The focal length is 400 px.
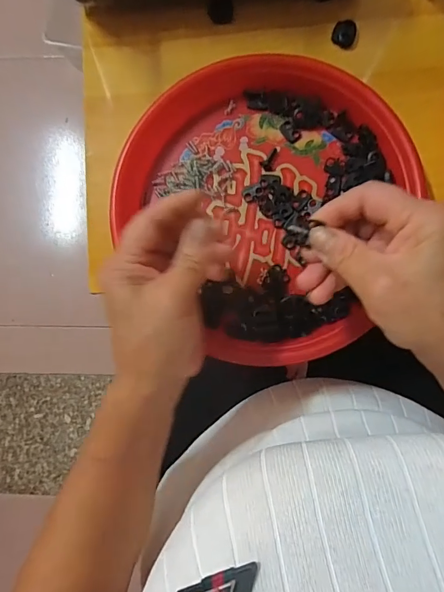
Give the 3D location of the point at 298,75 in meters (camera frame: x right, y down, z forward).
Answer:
(0.062, -0.177, 0.321)

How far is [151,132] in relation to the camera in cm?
32.4

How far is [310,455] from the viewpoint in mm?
217

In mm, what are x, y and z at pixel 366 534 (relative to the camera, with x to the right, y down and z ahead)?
(65, 107, 179)

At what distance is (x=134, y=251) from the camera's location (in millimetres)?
238

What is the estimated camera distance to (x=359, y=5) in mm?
354

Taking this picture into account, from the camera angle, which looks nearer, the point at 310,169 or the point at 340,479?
the point at 340,479

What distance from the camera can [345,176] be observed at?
1.072 ft

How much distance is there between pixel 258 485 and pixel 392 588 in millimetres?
70

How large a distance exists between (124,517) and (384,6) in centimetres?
45.5

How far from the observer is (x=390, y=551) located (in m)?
0.172

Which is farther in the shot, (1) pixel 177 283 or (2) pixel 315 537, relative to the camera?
(1) pixel 177 283

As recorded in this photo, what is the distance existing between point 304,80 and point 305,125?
0.034 metres

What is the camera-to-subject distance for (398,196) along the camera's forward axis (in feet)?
0.704

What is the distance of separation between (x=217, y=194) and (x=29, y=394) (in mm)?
724

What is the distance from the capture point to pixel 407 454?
8.21 inches

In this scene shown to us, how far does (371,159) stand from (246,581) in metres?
0.297

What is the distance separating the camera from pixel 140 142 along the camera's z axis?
1.057 feet

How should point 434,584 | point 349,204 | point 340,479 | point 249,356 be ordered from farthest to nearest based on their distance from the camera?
1. point 249,356
2. point 349,204
3. point 340,479
4. point 434,584

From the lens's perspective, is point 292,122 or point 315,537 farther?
point 292,122

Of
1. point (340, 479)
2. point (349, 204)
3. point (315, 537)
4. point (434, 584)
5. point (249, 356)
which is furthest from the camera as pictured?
point (249, 356)

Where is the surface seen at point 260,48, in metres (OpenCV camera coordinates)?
(0.035, -0.226, 0.365)

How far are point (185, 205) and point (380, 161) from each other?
0.171 m
